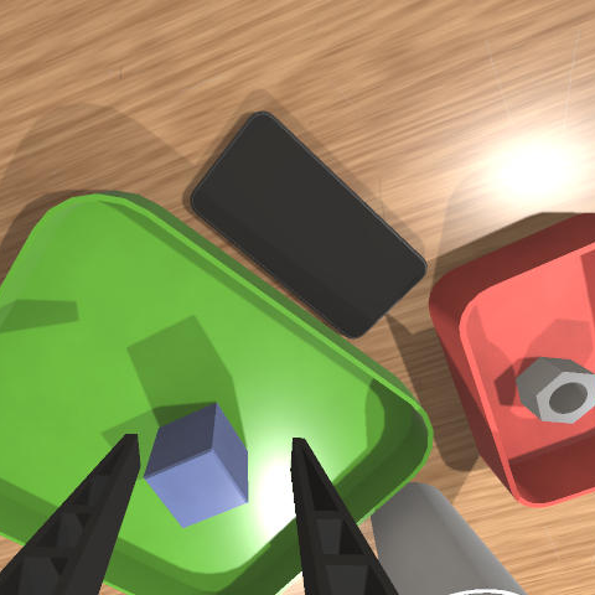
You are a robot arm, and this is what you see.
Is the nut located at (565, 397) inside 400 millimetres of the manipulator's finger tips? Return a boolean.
true

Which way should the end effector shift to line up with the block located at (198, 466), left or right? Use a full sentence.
In the photo, the block located at (198, 466) is found to the left of the gripper.

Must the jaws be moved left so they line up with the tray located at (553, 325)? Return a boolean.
false

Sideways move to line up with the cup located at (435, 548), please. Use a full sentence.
With respect to the gripper tips, the lateral displacement of the cup located at (435, 548) is 0.13 metres to the right.

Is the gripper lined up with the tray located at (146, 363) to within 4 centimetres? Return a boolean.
false

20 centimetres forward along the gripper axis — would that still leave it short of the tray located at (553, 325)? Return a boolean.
false

